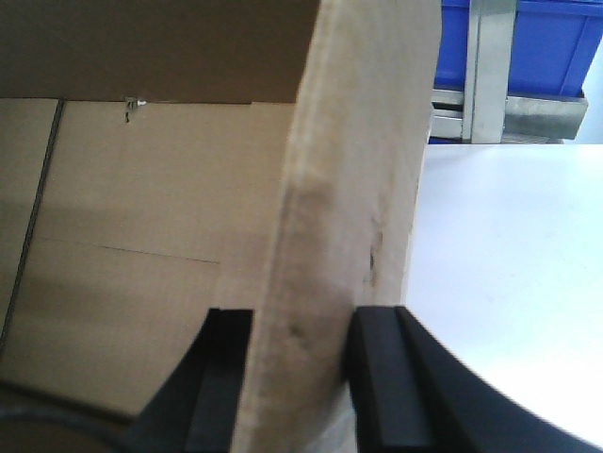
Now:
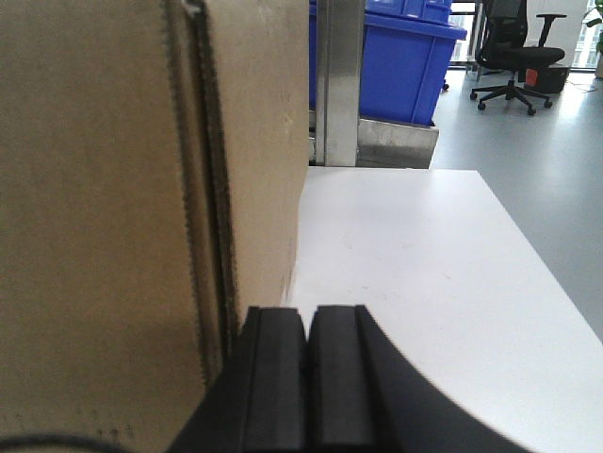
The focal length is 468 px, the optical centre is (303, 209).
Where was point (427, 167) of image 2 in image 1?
[573, 137]
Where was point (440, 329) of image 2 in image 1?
[572, 316]
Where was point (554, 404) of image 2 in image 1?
out of view
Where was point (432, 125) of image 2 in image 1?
[582, 95]
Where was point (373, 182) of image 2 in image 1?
[518, 162]
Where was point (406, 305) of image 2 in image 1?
[545, 293]
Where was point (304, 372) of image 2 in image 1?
on the gripper
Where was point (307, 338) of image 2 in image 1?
on the gripper
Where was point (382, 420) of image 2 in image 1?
on the gripper
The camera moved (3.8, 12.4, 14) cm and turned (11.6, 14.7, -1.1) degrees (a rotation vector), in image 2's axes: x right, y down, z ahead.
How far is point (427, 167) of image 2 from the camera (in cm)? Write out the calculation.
In image 1: (573, 137)
Lens distortion: small
Without the rotation = (573, 137) rotated by (-11.6, -14.7, 1.1) degrees = (429, 239)
Parallax in y = 239 - 167 = 72 px
Pixels from centre = 239 - 209 = 30 px
Depth = (focal length × move down - pixels from centre × move ahead) / parallax = (468 × 12.4 - 30 × 14) / 72 = (5803.2 - 420) / 72 = 5383.2 / 72 = 74.8 cm
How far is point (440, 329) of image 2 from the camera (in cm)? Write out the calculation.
In image 1: (572, 316)
Lens distortion: small
Without the rotation = (572, 316) rotated by (-11.6, -14.7, 1.1) degrees = (439, 409)
Parallax in y = 409 - 329 = 80 px
Pixels from centre = 409 - 209 = 200 px
Depth = (focal length × move down - pixels from centre × move ahead) / parallax = (468 × 12.4 - 200 × 14) / 80 = (5803.2 - 2800) / 80 = 3003.2 / 80 = 37.5 cm
